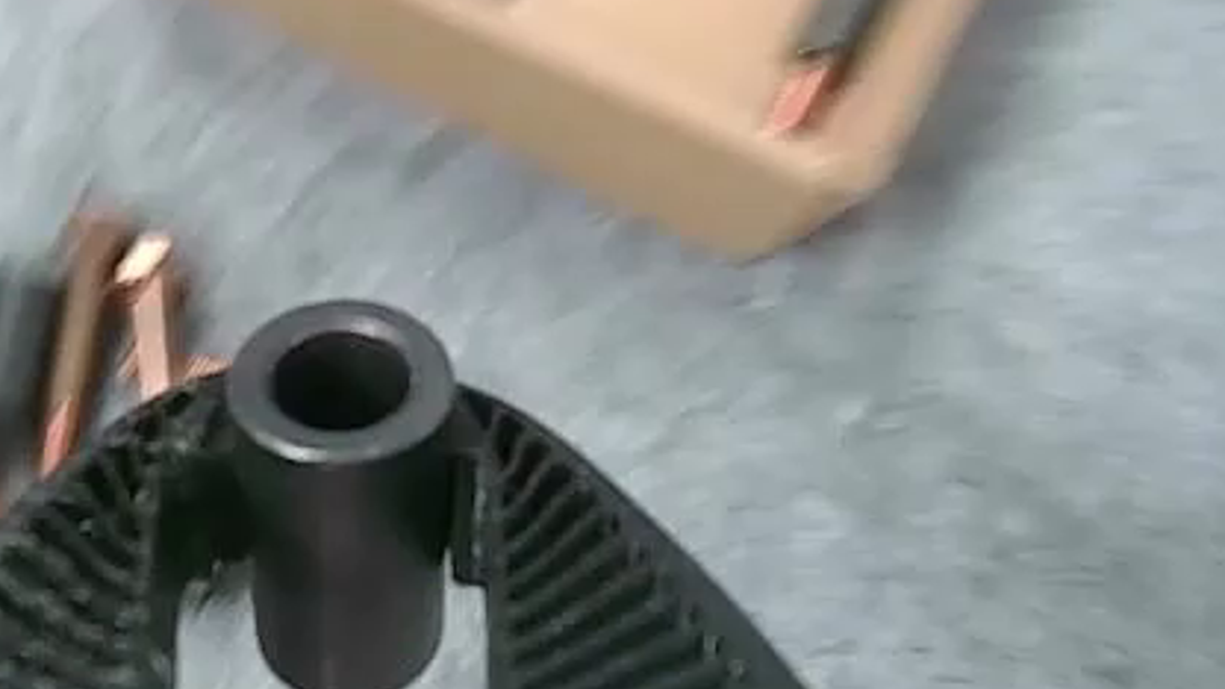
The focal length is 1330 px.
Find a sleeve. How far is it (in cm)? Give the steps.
Pixel: (348, 560)
Endpoints: (236, 507), (456, 496)
Size in pixels = √((456 − 236)² + (507 − 496)²) = 220 px
True size ≈ 2.0 cm
Depth = focal length × true size / size in pixels = 1330 × 2.0 / 220 = 12.1 cm
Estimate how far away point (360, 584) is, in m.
0.125
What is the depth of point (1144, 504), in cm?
31.0
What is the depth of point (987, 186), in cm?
33.0
